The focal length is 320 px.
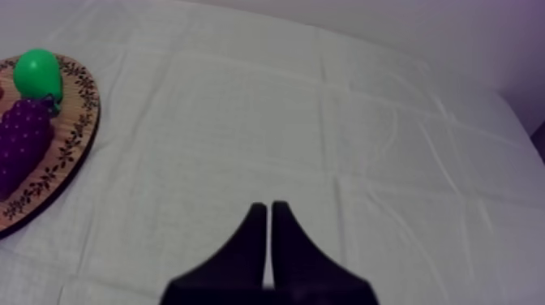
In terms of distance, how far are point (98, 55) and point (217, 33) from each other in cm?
20.5

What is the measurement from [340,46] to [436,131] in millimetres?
242

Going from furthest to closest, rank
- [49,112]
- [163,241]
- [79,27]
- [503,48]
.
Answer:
[503,48], [79,27], [49,112], [163,241]

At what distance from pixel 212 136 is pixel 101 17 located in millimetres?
365

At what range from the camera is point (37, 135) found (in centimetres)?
25.4

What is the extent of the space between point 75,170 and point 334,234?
27.5 cm

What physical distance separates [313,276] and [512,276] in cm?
40.4

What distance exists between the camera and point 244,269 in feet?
0.220

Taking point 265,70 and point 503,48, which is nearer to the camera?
point 265,70

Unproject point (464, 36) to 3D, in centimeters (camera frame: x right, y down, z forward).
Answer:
(41.5, -26.8, 59.4)

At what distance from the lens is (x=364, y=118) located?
17.44 inches

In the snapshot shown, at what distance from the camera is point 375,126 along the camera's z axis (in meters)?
0.436

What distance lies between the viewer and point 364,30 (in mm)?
609

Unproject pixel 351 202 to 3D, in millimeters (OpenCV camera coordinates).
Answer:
(76, 53, 336)

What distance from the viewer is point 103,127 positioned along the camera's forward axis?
1.061ft

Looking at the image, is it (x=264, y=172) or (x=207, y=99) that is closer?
(x=264, y=172)

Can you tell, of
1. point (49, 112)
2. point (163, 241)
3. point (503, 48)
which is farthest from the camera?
point (503, 48)

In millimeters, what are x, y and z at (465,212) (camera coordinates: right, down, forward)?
(244, 79, 364)

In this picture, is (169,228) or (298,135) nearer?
(169,228)

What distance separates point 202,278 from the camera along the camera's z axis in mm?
61

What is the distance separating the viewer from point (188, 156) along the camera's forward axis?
12.88 inches

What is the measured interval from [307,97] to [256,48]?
0.135m

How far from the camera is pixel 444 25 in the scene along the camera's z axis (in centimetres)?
58.3
